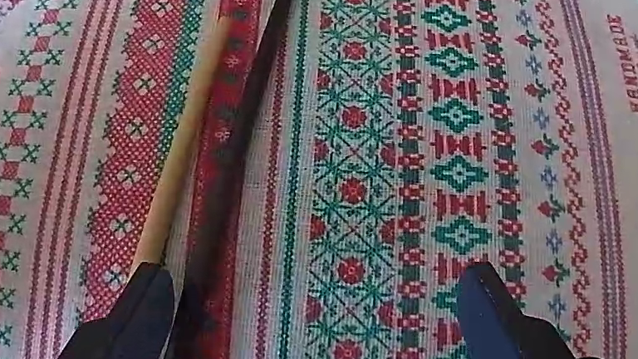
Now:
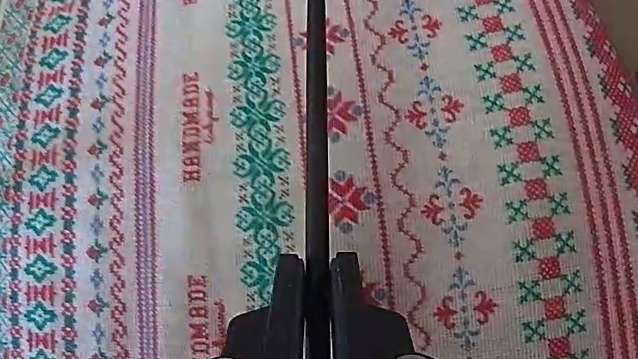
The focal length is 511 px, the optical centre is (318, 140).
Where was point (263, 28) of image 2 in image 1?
out of view
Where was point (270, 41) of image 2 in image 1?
out of view
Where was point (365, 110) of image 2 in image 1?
out of view
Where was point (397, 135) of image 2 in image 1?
out of view
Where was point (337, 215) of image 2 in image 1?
out of view
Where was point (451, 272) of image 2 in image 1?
out of view
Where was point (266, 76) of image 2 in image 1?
out of view
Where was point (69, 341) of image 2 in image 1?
out of view
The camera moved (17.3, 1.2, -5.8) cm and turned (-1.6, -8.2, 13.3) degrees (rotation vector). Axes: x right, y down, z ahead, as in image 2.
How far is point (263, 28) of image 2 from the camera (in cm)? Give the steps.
Match in image 1: out of view, so can't triangulate
Depth ≈ 17.8 cm
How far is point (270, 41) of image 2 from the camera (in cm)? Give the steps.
Match in image 1: out of view, so can't triangulate
Depth ≈ 17.6 cm
